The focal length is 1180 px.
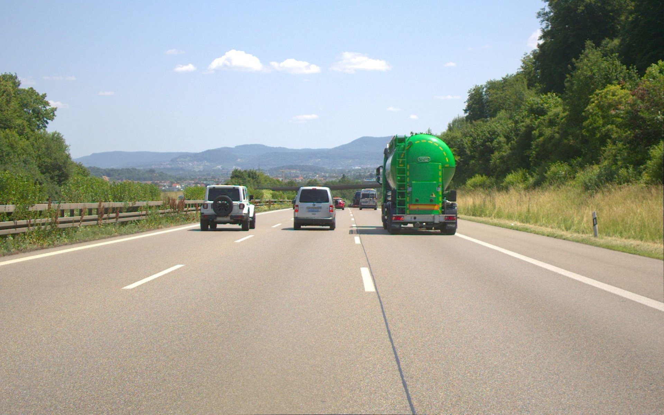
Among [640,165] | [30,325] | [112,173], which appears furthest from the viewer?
[640,165]

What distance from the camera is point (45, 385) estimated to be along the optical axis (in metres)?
8.96

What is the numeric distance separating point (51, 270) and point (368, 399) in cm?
1381

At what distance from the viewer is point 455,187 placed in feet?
142

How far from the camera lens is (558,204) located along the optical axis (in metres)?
66.1

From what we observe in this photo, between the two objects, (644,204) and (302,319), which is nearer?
(302,319)

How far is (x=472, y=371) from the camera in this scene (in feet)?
32.0

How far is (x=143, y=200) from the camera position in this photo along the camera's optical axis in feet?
154

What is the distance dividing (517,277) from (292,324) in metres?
8.46

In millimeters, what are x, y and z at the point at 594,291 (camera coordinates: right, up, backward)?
(4020, -1324, -18008)

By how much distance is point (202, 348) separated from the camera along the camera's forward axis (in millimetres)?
11228

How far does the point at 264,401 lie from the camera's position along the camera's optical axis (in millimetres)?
8329

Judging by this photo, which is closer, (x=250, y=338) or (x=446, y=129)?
(x=250, y=338)

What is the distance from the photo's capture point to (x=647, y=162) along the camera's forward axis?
60.7 metres

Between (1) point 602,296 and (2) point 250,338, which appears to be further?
(1) point 602,296

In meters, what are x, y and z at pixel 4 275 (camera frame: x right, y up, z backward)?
(-5.49, -1.21, -20.03)

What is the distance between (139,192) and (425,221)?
1124 centimetres

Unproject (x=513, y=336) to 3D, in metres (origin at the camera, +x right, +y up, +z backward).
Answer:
(1.92, -1.38, -12.37)

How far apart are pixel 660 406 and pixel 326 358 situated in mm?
3308

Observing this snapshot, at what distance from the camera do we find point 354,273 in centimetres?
2130

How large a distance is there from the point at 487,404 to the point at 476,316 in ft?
19.0

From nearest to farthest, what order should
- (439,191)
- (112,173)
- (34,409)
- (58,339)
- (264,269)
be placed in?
(34,409), (58,339), (264,269), (439,191), (112,173)

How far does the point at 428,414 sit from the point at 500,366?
8.01 ft
